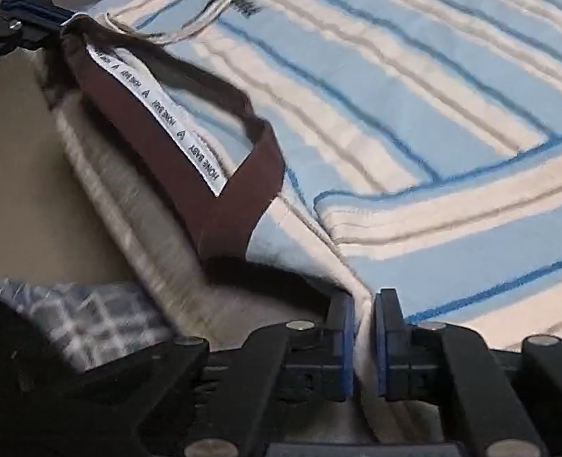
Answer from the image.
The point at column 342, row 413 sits 17.3 cm from the camera.
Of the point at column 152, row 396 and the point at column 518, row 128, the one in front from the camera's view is the point at column 152, row 396.
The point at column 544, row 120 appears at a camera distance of 23.0 cm.
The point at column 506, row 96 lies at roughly 24.6 cm from the camera.
